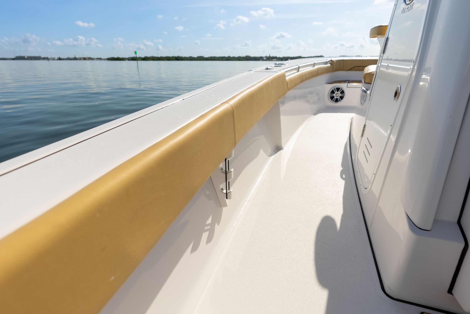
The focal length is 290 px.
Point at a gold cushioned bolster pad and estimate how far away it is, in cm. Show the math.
Pixel: (256, 102)
Opposite edges: (235, 143), (284, 73)
Size in the image = sqrt((284 - 235)**2 + (143 - 73)**2) = 85 px
Real size ~ 50.0 cm
Distance from the camera = focal length * real size / size in the image = 290 * 50.0 / 85 = 170.6 cm
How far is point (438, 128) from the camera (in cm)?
103.5
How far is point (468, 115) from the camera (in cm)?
100.2
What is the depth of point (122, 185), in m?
0.763
